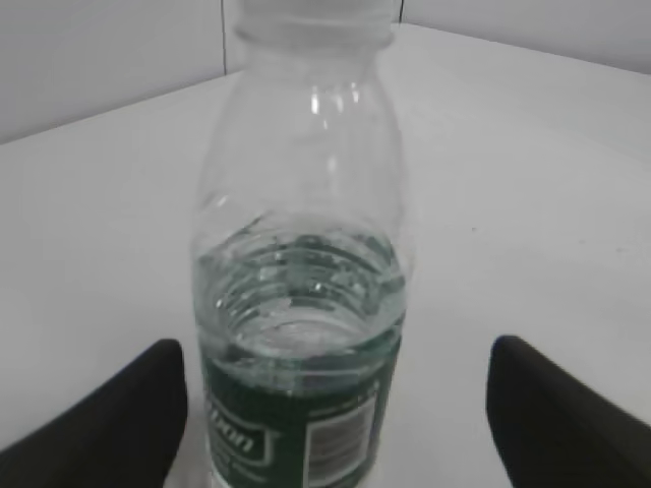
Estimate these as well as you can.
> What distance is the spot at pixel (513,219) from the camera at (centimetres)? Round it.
The depth is 33 cm.
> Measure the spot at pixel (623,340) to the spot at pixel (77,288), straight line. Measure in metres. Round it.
They're about 0.26 m apart.
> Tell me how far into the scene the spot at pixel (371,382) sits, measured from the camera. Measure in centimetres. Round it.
I'd say 13 cm.
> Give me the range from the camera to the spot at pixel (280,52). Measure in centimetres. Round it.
Roughly 59 cm from the viewpoint.
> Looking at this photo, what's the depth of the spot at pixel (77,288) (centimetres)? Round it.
About 24 cm.
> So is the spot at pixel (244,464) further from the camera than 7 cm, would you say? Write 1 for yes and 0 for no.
1
